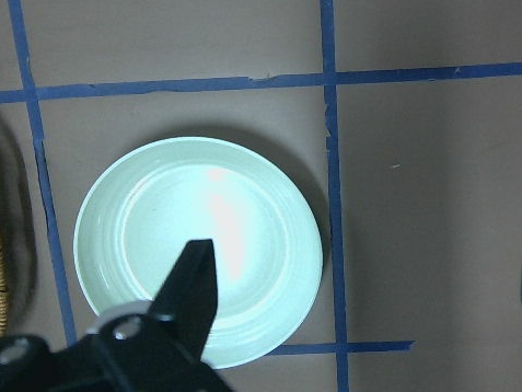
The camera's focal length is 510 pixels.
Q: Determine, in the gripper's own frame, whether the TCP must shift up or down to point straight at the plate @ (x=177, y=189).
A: Go down.
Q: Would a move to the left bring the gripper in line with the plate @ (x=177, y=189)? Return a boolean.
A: true
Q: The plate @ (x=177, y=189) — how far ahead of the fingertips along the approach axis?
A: Something like 9.6 in.
